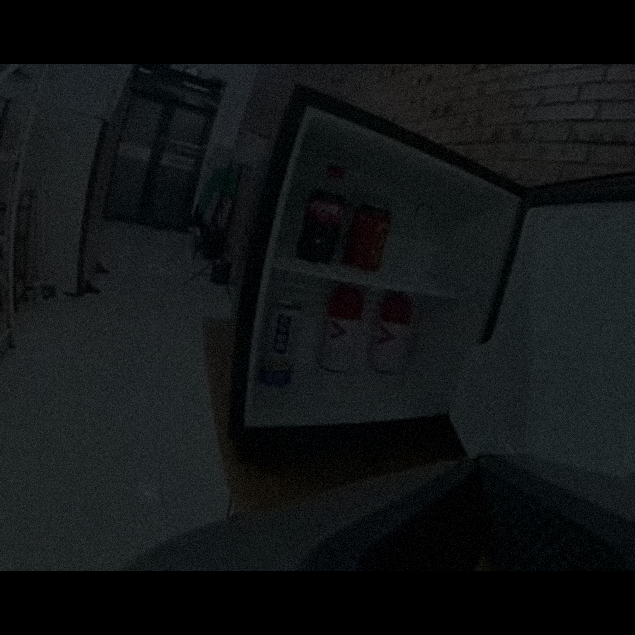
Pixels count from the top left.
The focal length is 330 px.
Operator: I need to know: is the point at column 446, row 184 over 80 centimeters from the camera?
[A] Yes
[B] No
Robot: B
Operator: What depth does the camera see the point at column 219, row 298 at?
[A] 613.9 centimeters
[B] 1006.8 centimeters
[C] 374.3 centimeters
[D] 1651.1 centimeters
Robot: C
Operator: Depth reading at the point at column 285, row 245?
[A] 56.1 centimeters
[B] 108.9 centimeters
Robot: A
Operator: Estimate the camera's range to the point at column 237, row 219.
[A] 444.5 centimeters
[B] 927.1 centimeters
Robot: A
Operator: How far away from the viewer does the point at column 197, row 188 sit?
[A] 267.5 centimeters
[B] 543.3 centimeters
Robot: B
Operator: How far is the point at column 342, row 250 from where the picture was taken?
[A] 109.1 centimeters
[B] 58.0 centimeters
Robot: B
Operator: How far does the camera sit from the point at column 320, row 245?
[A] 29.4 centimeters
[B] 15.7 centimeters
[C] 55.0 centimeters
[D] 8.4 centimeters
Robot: C
